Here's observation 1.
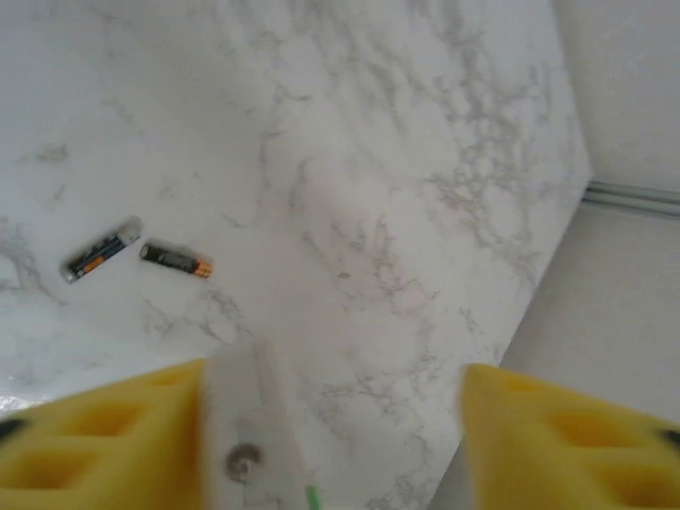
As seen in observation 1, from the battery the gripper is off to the right.
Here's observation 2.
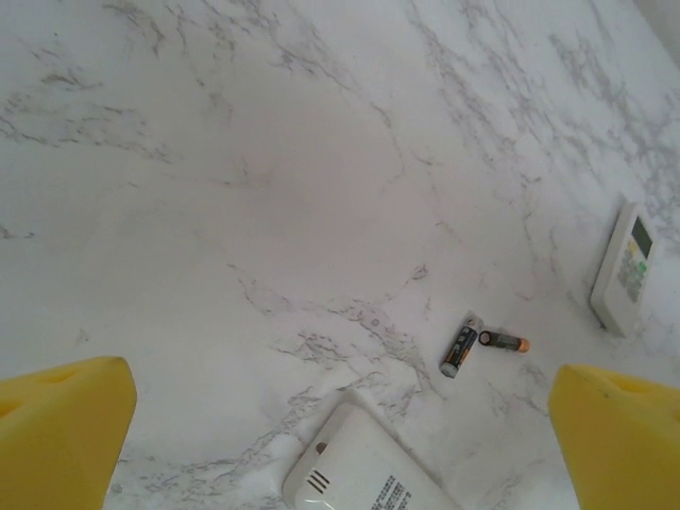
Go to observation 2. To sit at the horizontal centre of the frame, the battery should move left.
